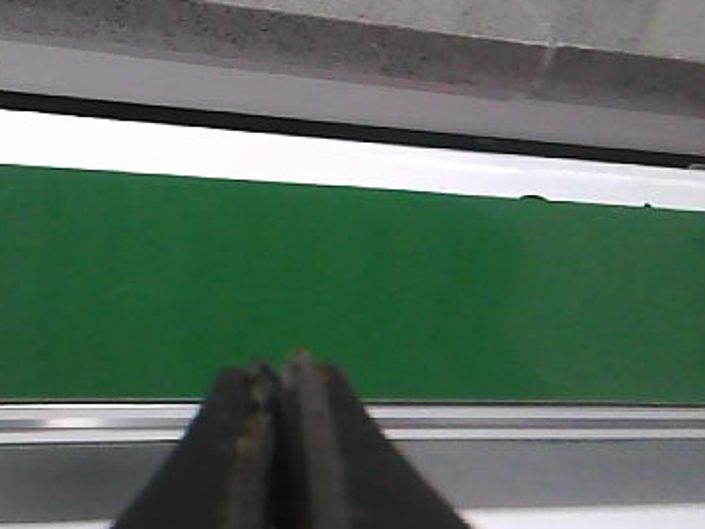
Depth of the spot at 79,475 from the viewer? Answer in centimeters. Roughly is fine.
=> 41 centimeters
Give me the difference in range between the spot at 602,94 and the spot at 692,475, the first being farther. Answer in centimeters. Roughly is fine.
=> 19 centimeters
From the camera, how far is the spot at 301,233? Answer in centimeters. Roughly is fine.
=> 47 centimeters
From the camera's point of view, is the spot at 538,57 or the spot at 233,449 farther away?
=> the spot at 538,57
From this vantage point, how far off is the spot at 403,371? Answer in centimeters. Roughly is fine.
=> 41 centimeters
